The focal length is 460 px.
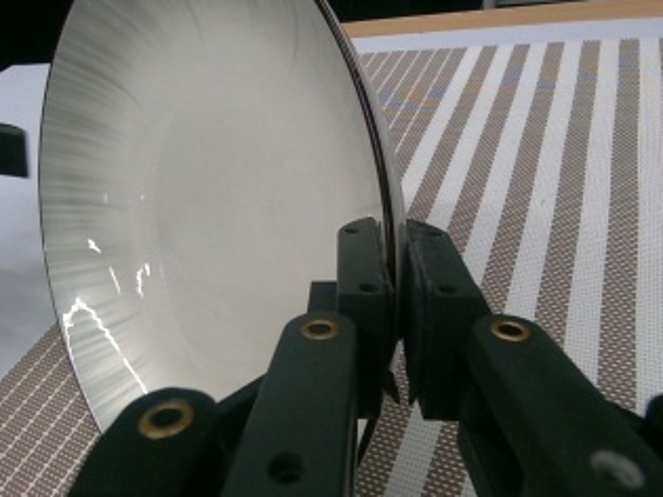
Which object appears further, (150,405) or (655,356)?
(655,356)

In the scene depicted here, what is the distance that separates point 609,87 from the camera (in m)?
0.26

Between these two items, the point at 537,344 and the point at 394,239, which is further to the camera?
the point at 394,239

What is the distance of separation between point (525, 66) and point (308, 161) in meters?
0.23

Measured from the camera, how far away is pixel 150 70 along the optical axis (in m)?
0.17

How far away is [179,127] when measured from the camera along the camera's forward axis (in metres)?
0.17

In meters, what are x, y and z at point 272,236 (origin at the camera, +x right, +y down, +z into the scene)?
(-0.019, -0.004, 0.153)

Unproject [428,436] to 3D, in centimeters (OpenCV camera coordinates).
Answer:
(3.2, 6.2, 14.9)

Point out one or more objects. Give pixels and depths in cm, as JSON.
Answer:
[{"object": "striped placemat", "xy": [581, 186], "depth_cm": 20.9}]

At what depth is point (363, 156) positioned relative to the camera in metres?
0.12

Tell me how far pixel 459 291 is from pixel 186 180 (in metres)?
0.13

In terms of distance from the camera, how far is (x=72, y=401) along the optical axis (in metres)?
0.20

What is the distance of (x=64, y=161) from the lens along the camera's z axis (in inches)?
7.32

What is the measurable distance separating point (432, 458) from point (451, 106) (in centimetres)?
21.6

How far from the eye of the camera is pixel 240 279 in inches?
6.50

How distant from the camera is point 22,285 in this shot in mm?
277

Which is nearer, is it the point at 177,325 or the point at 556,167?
the point at 177,325
